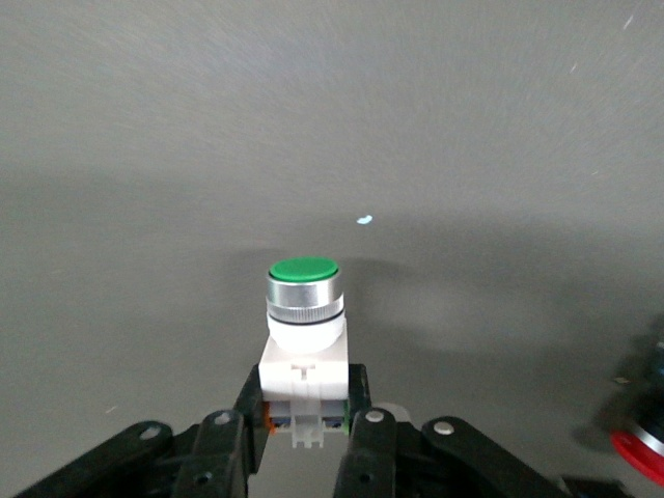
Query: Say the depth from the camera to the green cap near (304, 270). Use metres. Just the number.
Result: 0.149
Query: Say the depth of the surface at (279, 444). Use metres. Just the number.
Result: 0.230
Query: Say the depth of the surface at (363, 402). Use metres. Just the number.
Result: 0.131
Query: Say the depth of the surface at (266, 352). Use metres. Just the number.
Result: 0.146
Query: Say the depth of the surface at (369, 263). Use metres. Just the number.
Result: 0.198
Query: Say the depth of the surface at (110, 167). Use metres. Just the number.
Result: 0.193
